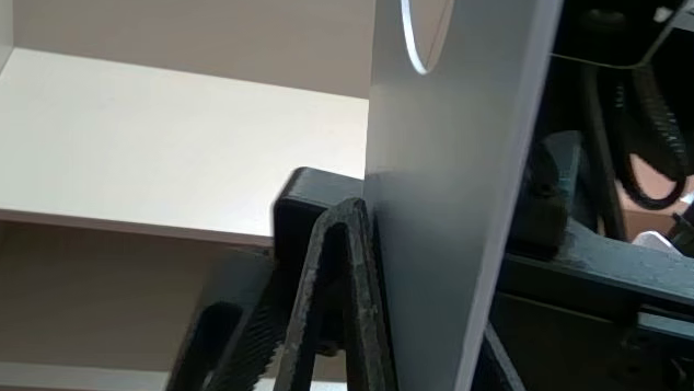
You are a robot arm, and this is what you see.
What's the depth of the surface at (210, 106) in this frame (millimeters)?
~1268 millimeters
From this vantage point, how far off is the surface at (184, 79) (millimeters)?
~1319 millimeters
What's the camera depth reading for the surface at (130, 141) (millimeters)?
~1098 millimeters
What's the depth to the surface at (47, 319) (millimeters)?
~1176 millimeters
How far apart, point to point, are the surface at (210, 106) and the surface at (239, 200) (millimeters)?
~268 millimeters
How far off is the surface at (130, 141) from the surface at (214, 146) (millimeters)?
~134 millimeters
How far off is the surface at (140, 83) from the surface at (47, 319) (millimeters)?
~434 millimeters
What distance separates the surface at (140, 83) from the camera (millimeters)?
~1251 millimeters
